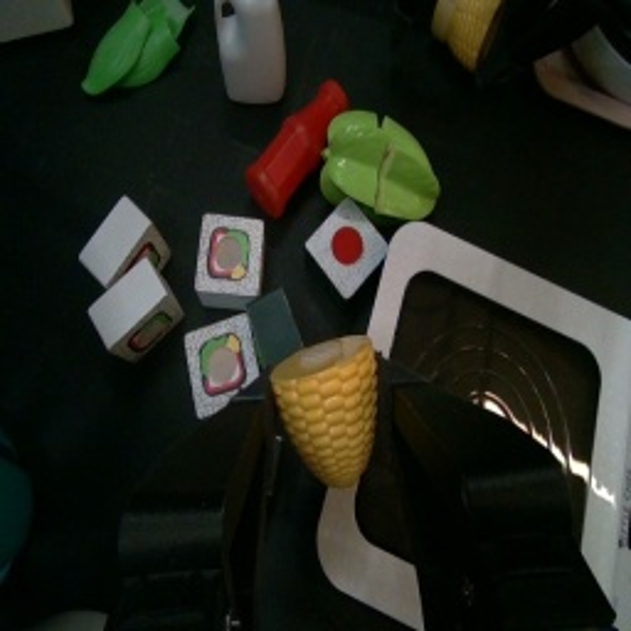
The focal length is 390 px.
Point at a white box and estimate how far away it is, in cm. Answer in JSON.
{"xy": [126, 237], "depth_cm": 20.6}
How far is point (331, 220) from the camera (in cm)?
23.0
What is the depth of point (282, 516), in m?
0.216
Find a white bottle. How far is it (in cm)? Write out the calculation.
Location: (250, 35)
Edge pixels: (220, 51), (284, 51)
Span in pixels = 284 - 220 = 64 px
Real span ≈ 3.9 cm
Distance = focal length × real span / span in pixels = 390 × 3.9 / 64 = 23.8 cm
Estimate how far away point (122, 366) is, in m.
0.228
